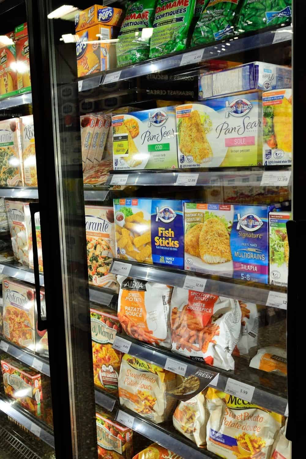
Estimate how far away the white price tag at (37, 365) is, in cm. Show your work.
Opposite edges: (34, 357), (41, 372)
Actual size ≈ 7.3 cm
Size in pixels = √((41 - 34)² + (372 - 357)²) = 17 px
Focal length ≈ 440 px
Depth = focal length · actual size / size in pixels = 440 · 7.3 / 17 = 188.9 cm
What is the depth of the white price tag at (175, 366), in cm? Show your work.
Opposite edges: (165, 363), (186, 370)
Actual size ≈ 7.3 cm
Size in pixels = √((186 - 165)² + (370 - 363)²) = 22 px
Depth = focal length · actual size / size in pixels = 440 · 7.3 / 22 = 146.0 cm
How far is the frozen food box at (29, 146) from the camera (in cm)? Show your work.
Opposite edges: (26, 116), (31, 187)
Actual size ≈ 32.9 cm
Size in pixels = √((31 - 26)² + (187 - 116)²) = 71 px
Depth = focal length · actual size / size in pixels = 440 · 32.9 / 71 = 203.9 cm
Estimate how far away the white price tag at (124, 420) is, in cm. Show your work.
Opposite edges: (116, 414), (133, 423)
Actual size ≈ 7.2 cm
Size in pixels = √((133 - 116)² + (423 - 414)²) = 19 px
Depth = focal length · actual size / size in pixels = 440 · 7.2 / 19 = 166.7 cm
